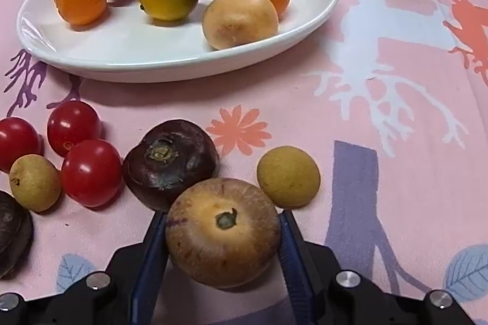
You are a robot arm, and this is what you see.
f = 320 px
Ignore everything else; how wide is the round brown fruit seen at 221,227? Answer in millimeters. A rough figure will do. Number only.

38

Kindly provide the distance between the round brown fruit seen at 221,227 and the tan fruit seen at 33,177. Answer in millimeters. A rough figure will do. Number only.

87

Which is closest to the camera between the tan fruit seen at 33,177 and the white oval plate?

tan fruit

